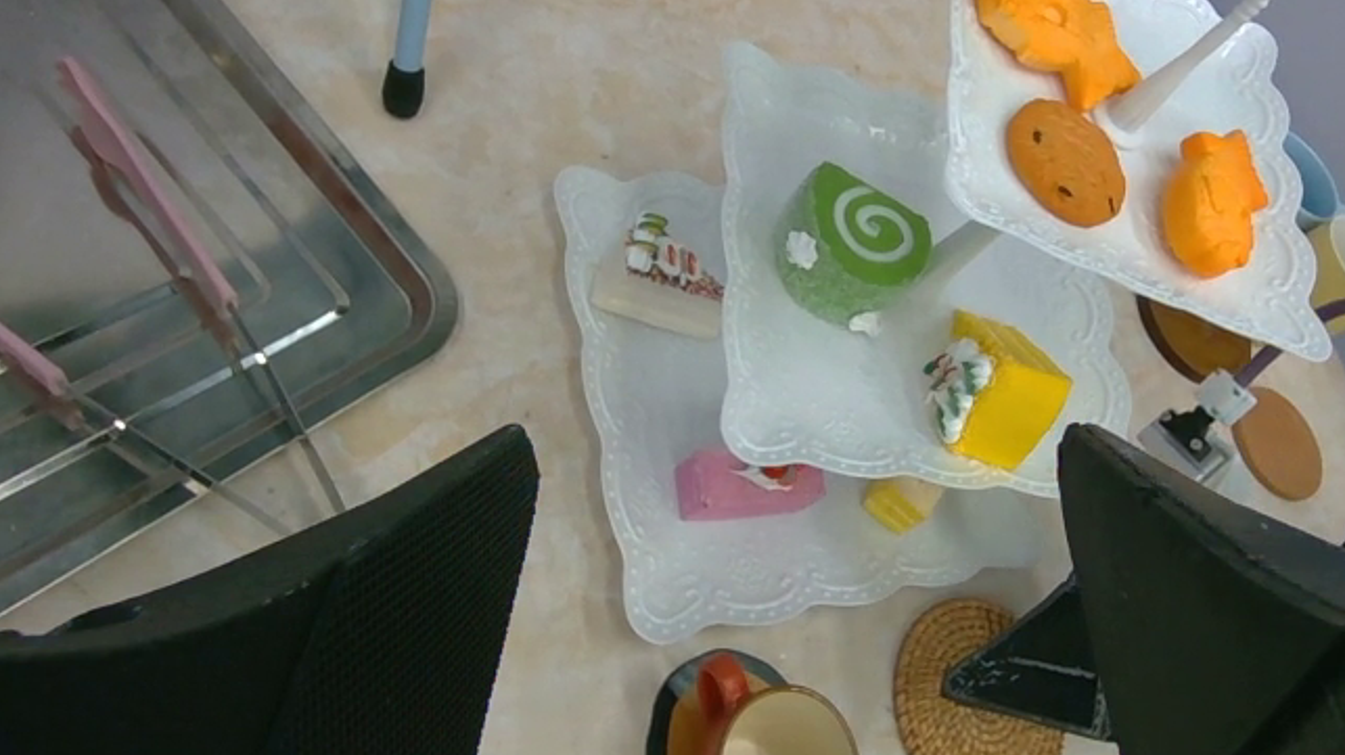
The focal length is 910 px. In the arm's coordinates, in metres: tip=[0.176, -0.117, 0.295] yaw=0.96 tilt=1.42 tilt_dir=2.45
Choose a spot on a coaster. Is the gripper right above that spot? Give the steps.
Coaster: at (982, 753)
Going straight down, the gripper lands at: (480, 691)
Error right in the picture ≈ 0.250 m
Error up in the picture ≈ -0.014 m
Picture right, in the arm's axes = (cos(yaw), sin(yaw)) = (cos(0.96), sin(0.96)) = (0.574, 0.819)
Picture up, in the arm's axes = (-sin(yaw), cos(yaw)) = (-0.819, 0.574)
Move = error right · picture right + error up · picture up = 0.250 · (0.574, 0.819) + (-0.014) · (-0.819, 0.574) = (0.155, 0.197) m
New position = tip + move = (0.176, -0.117) + (0.155, 0.197) = (0.331, 0.080) m
Distance to move = √(0.155² + 0.197²) = 0.251 m
Lined up (within 0.02 m)? 0.251 ≥ 0.02, so no
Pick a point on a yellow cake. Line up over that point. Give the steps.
Yellow cake: at (1000, 387)
Going straight down, the gripper lands at: (480, 691)
Error right in the picture ≈ 0.144 m
Error up in the picture ≈ 0.095 m
Picture right, in the arm's axes = (cos(yaw), sin(yaw)) = (cos(0.96), sin(0.96)) = (0.574, 0.819)
Picture up, in the arm's axes = (-sin(yaw), cos(yaw)) = (-0.819, 0.574)
Move = error right · picture right + error up · picture up = 0.144 · (0.574, 0.819) + 0.095 · (-0.819, 0.574) = (0.005, 0.172) m
New position = tip + move = (0.176, -0.117) + (0.005, 0.172) = (0.181, 0.055) m
Distance to move = √(0.005² + 0.172²) = 0.172 m
Lined up before moving (within 0.02 m)? 0.172 ≥ 0.02, so no
